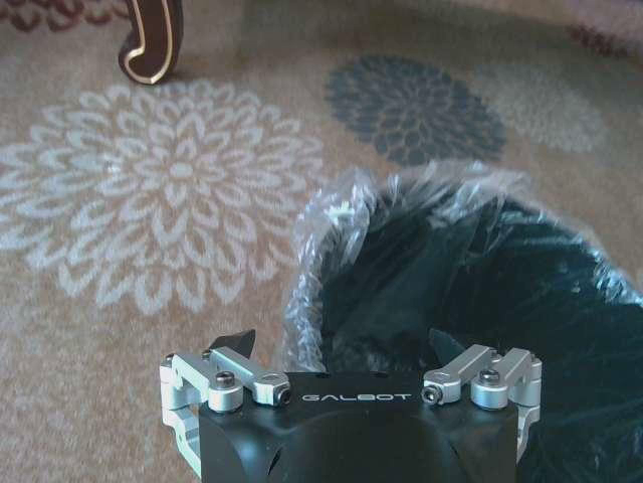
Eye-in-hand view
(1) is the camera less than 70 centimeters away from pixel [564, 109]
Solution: no
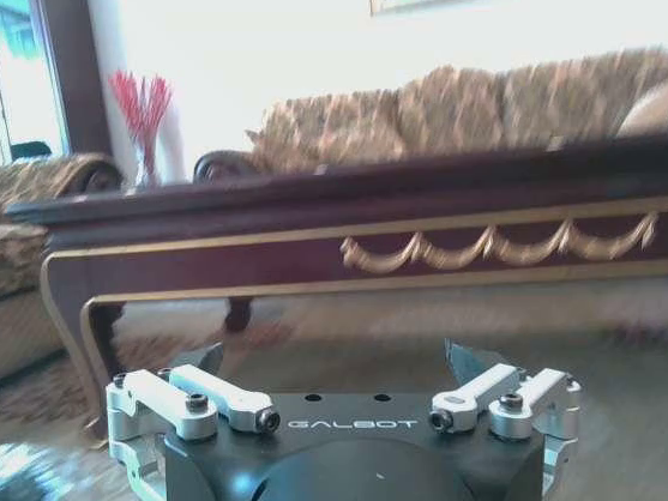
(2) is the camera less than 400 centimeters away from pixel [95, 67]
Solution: yes
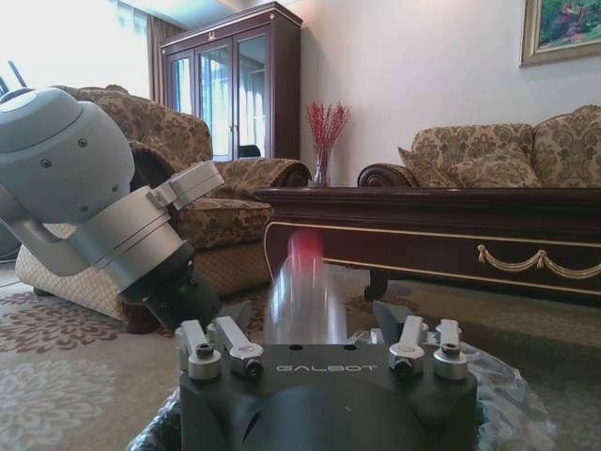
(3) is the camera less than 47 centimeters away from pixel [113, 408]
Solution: no
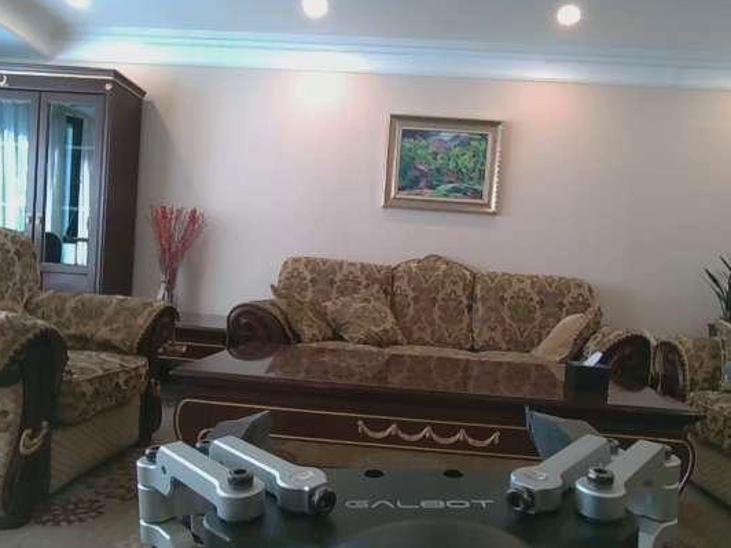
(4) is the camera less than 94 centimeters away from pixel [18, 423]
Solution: no
